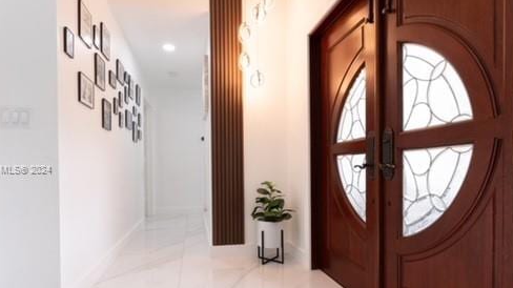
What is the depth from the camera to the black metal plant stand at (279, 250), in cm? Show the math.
Opposite edges: (263, 230), (263, 264)
Physical size parallel to the image plane ≈ 31.3 cm
Size in the image = 264 - 230 = 34 px
Focal length ≈ 300 px
Depth = focal length * physical size / size in the image = 300 * 31.3 / 34 = 276.2 cm
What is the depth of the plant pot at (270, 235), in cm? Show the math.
Opposite edges: (270, 221), (270, 249)
Physical size parallel to the image plane ≈ 24.9 cm
Size in the image = 249 - 221 = 28 px
Depth = focal length * physical size / size in the image = 300 * 24.9 / 28 = 266.8 cm
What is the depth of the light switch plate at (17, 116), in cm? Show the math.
Opposite edges: (0, 117), (31, 117)
Physical size parallel to the image plane ≈ 18.1 cm
Size in the image = 31 - 0 = 31 px
Depth = focal length * physical size / size in the image = 300 * 18.1 / 31 = 175.2 cm
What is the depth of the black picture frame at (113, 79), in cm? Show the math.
Opposite edges: (112, 70), (112, 88)
Physical size parallel to the image plane ≈ 18.2 cm
Size in the image = 88 - 70 = 18 px
Depth = focal length * physical size / size in the image = 300 * 18.2 / 18 = 303.3 cm
